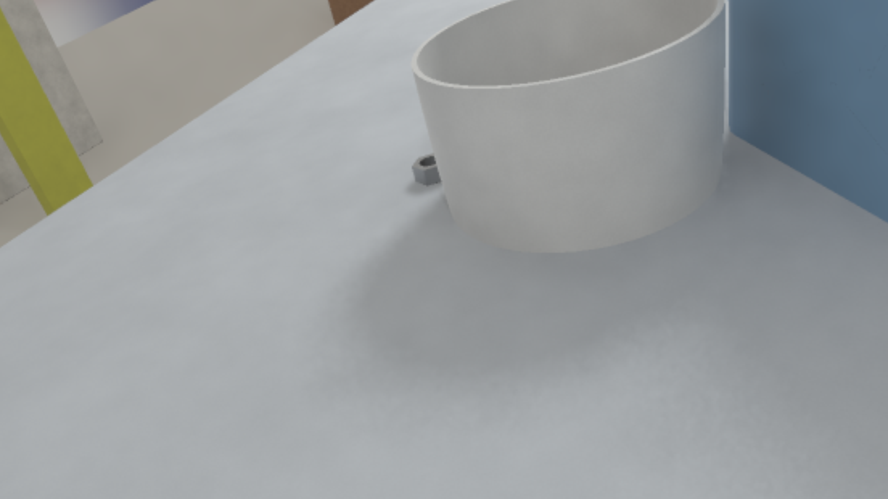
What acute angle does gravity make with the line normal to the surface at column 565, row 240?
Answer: About 87 deg.
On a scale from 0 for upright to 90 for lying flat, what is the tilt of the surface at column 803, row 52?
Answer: About 0 deg.
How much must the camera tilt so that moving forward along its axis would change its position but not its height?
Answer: About 30 deg.
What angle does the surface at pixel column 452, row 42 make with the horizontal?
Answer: About 90 deg.
